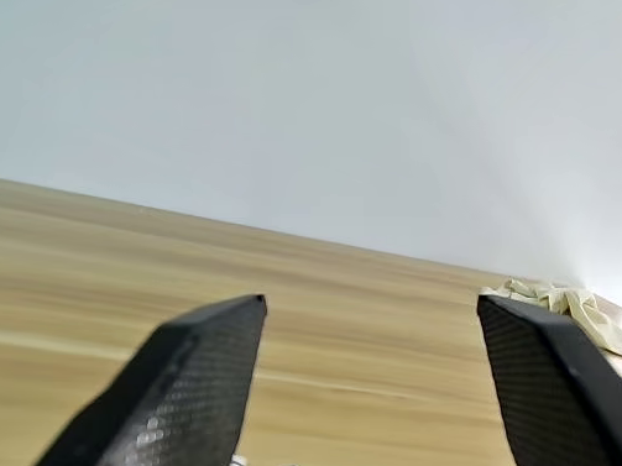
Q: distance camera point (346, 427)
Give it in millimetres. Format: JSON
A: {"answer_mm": 260}
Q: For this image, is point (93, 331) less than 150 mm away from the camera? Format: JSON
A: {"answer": false}
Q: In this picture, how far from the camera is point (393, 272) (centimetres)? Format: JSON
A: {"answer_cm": 64.9}
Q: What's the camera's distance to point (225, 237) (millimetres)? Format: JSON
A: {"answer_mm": 662}
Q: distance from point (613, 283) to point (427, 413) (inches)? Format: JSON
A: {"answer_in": 26.9}
